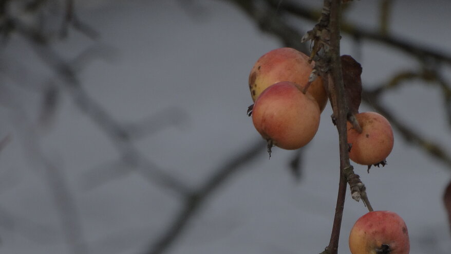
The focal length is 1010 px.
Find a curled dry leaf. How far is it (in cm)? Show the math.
Pixel: (352, 82)
Opposite edges: (349, 55), (355, 113)
Apparent size = √((355 − 349)² + (113 − 55)²) = 58 px
True size ≈ 2.4 cm
Distance from the camera = focal length × true size / apparent size = 1010 × 2.4 / 58 = 41.8 cm
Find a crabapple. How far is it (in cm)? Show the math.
Pixel: (285, 72)
Opposite edges: (253, 66), (321, 80)
Apparent size = √((321 − 253)² + (80 − 66)²) = 69 px
True size ≈ 3.0 cm
Distance from the camera = focal length × true size / apparent size = 1010 × 3.0 / 69 = 43.9 cm
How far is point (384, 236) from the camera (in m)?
0.406
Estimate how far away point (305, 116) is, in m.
0.408
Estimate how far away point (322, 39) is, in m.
0.402
